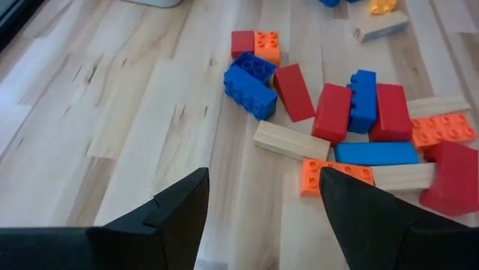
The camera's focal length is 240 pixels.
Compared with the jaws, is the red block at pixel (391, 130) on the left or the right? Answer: right
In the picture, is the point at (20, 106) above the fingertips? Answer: yes
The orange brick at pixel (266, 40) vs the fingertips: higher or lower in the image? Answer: higher
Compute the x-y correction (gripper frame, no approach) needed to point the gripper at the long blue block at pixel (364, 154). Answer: 4.4 inches to the right, 1.6 inches down
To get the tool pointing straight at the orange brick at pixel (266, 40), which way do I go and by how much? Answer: 0.8 inches to the right, 2.6 inches up
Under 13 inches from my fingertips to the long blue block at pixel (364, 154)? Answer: yes
